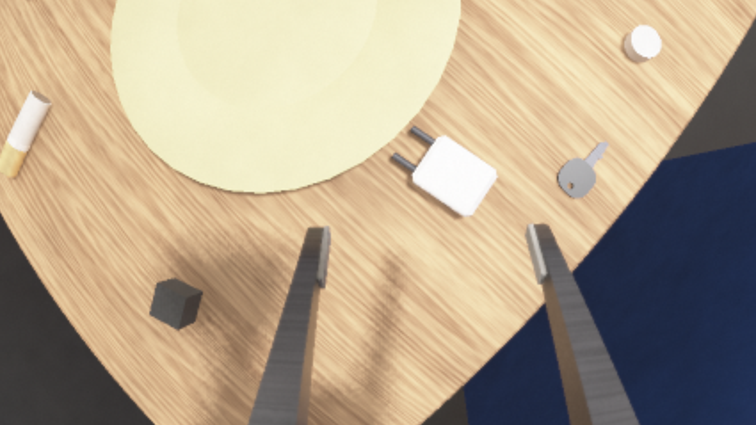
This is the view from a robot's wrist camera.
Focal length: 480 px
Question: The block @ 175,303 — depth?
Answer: I'd estimate 10.4 in.

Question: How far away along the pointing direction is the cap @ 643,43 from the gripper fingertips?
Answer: The cap @ 643,43: 6.3 in.

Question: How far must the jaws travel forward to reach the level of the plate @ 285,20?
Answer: The plate @ 285,20: 7.7 in.

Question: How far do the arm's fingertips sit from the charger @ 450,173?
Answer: It measures 5.3 in.

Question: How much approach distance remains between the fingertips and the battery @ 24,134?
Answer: Estimated 6.0 in.

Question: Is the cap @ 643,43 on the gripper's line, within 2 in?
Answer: No

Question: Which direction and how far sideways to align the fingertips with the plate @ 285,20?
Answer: Best guess: 3.2 in to the left.

